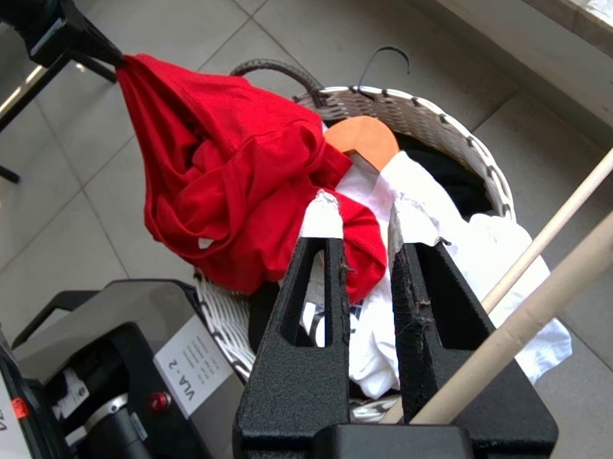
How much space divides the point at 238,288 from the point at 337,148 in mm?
188

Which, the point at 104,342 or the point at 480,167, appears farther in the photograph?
the point at 104,342

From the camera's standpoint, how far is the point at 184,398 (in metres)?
0.597

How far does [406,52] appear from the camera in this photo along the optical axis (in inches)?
33.76

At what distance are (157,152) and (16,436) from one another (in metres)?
0.284

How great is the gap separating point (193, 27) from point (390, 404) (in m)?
1.037

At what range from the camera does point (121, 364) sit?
701 mm

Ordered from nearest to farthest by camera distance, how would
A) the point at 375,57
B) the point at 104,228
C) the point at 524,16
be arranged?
the point at 524,16
the point at 375,57
the point at 104,228

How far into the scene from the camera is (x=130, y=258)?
1.036 metres

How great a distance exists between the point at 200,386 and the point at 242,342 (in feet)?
0.394

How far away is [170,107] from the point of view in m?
0.471

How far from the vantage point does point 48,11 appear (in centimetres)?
41.7

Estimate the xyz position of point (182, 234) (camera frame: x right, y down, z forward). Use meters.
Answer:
(-0.122, 0.005, 0.458)

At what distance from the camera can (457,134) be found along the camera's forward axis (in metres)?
0.440

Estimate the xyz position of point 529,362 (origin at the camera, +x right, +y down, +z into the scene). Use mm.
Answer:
(191, 113, 375)

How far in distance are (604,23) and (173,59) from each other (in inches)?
37.42

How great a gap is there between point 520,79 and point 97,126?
997mm

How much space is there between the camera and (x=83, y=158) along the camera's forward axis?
1.181 m

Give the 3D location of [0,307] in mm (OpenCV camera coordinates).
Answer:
(-794, 203, 1211)

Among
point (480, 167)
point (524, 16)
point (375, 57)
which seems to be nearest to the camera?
point (480, 167)

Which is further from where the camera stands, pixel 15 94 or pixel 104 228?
pixel 15 94

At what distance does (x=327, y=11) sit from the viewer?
0.959 m

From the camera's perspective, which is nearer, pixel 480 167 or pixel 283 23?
pixel 480 167
